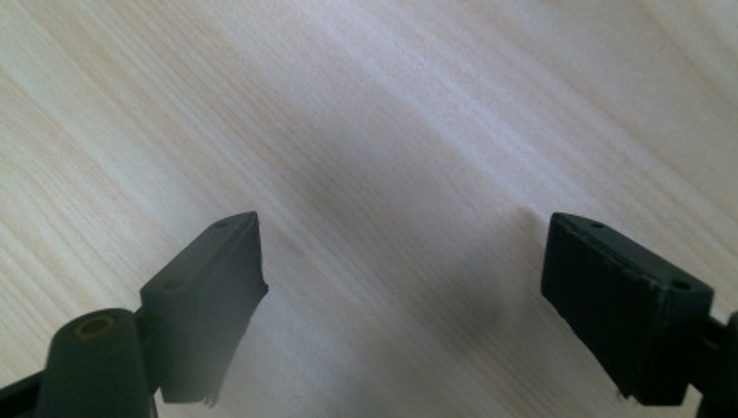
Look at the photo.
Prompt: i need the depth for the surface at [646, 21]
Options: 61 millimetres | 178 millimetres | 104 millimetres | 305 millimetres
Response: 104 millimetres

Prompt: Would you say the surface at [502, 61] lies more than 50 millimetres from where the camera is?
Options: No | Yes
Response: Yes

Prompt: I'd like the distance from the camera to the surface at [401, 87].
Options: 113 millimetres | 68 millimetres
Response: 113 millimetres

